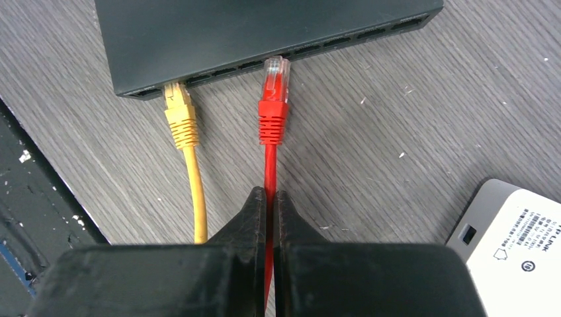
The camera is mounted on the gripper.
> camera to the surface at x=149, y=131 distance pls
0.170 meters.
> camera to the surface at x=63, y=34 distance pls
0.174 meters.
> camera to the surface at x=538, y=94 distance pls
0.135 meters.
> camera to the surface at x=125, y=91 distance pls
0.144 meters.
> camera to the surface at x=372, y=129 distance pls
0.149 meters.
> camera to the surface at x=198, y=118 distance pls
0.164 meters.
